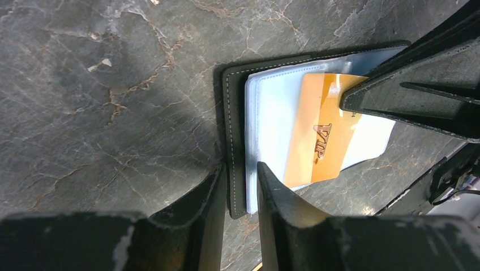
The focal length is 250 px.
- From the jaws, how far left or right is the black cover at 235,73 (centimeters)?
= left by 0.2
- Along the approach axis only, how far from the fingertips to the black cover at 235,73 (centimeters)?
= 2.3
